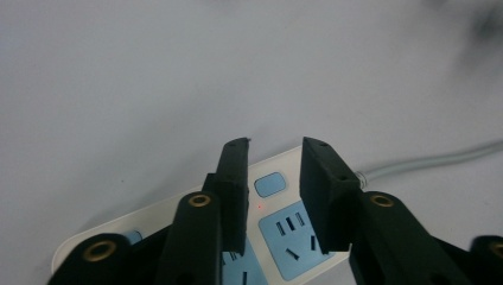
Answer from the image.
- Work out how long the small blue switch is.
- 0.019 m.
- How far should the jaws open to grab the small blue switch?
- 0.011 m.
